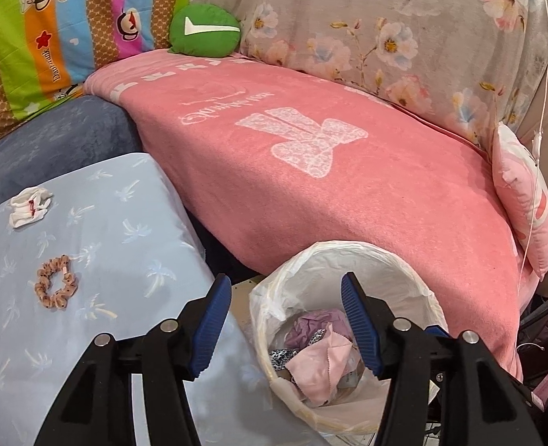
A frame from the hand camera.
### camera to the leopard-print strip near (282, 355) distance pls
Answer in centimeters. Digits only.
37.7

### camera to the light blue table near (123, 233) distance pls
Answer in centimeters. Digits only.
29.5

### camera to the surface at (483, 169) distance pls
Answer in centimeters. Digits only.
55.2

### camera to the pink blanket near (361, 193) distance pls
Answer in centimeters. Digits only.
36.9

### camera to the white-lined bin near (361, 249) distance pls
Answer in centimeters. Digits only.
32.6

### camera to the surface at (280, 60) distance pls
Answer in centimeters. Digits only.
92.3

